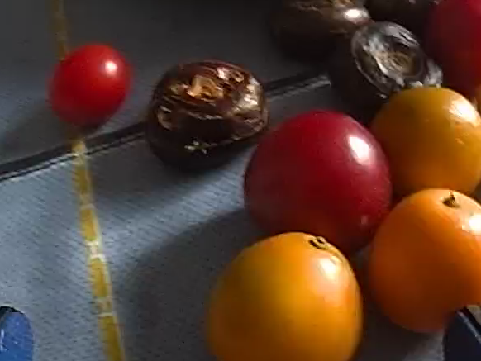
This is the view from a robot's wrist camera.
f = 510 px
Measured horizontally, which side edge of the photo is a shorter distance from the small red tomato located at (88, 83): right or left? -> Left.
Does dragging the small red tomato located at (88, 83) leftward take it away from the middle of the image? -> Yes.
